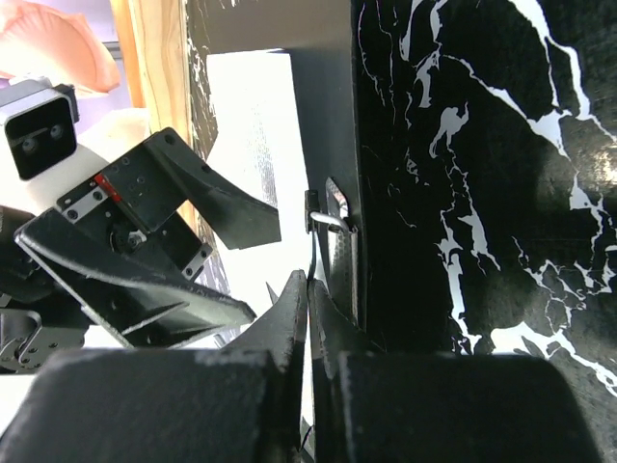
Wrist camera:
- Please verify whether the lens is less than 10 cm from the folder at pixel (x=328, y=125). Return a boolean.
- false
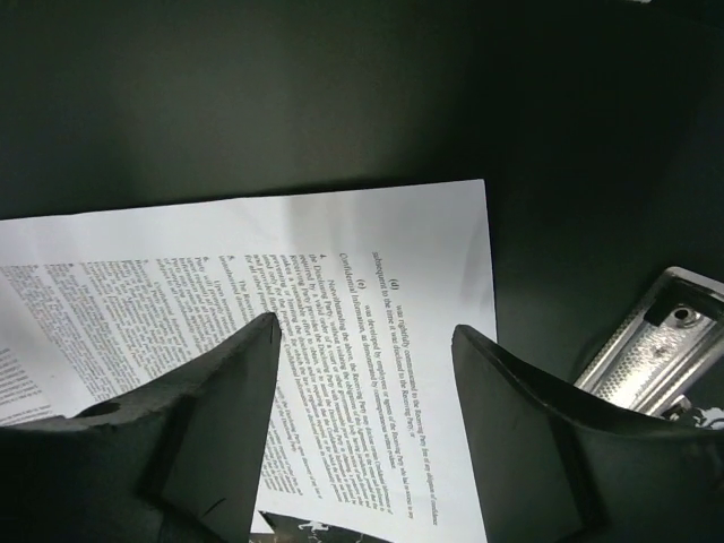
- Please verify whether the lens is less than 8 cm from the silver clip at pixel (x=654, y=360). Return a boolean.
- false
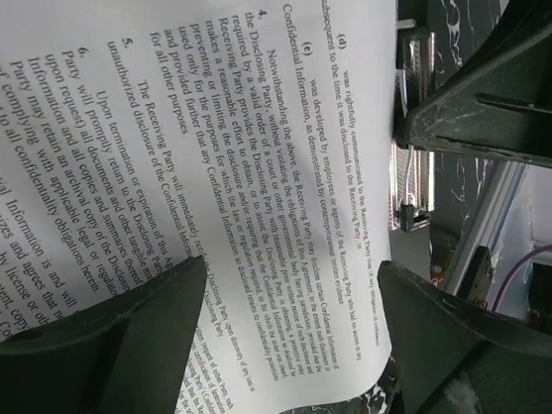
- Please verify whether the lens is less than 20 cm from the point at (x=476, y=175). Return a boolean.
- false
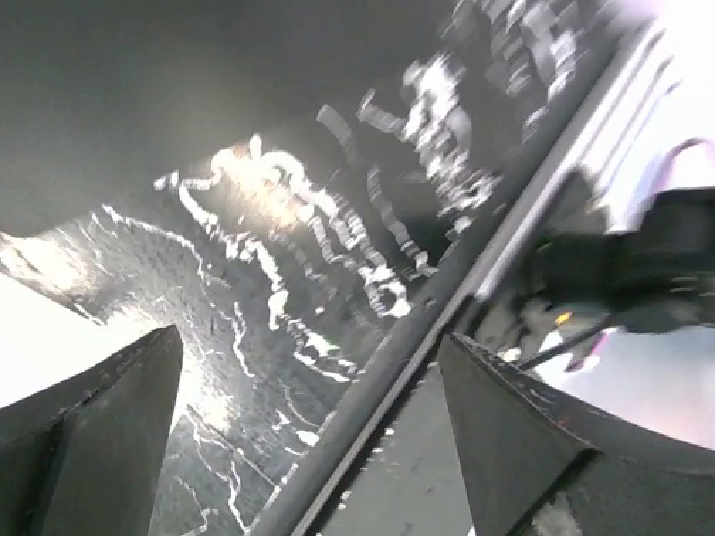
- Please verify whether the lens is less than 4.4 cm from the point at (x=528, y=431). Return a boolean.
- false
